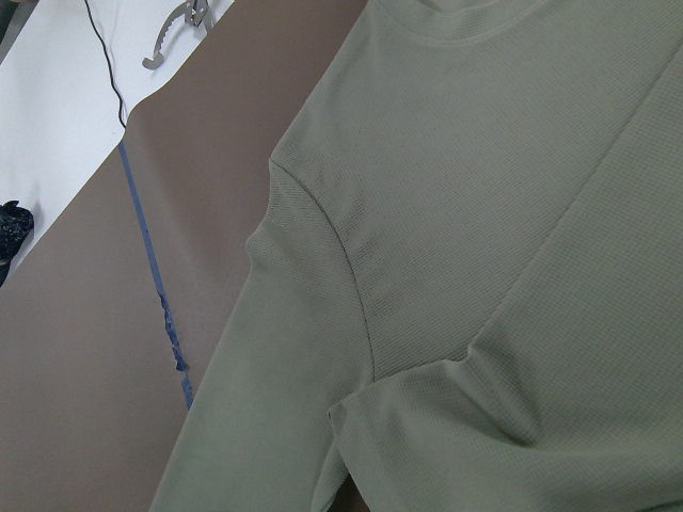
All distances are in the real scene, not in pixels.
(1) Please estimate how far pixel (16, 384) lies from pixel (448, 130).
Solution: About 61.3 centimeters.
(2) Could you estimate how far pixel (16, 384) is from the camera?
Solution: That's 61.6 centimeters.
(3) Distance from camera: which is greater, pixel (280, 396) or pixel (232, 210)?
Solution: Pixel (232, 210) is more distant.
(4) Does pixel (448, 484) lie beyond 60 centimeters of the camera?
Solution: No
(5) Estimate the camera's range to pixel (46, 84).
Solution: Close to 94.8 centimeters.
